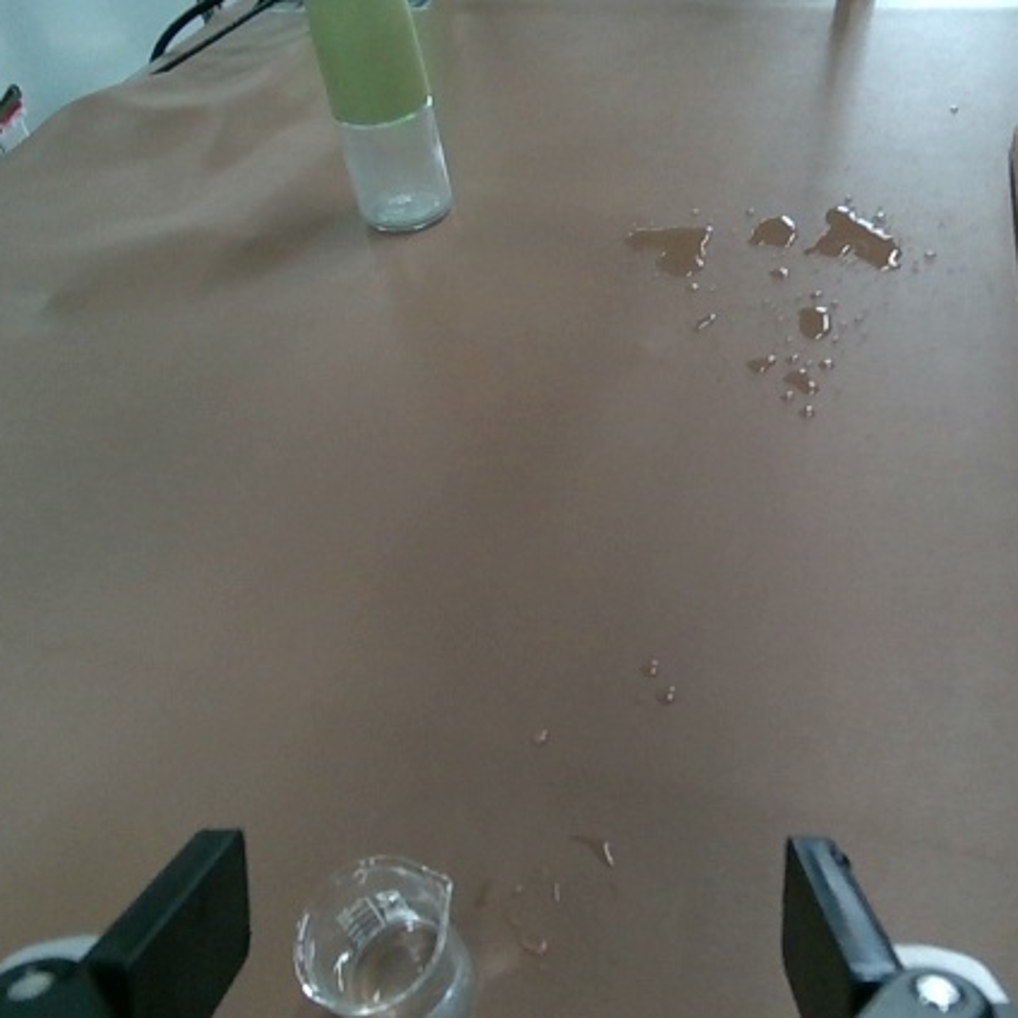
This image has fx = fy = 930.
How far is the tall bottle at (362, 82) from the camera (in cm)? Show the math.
Physical span ~ 6.7 cm
Opposite edges: (328, 91), (424, 67)
Apparent span = sqrt((424 - 328)**2 + (91 - 67)**2) = 99 px
Distance = focal length * physical span / apparent span = 930 * 6.7 / 99 = 62.9 cm
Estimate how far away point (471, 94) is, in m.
0.862
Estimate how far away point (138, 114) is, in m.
0.876
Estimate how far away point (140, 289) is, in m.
0.677
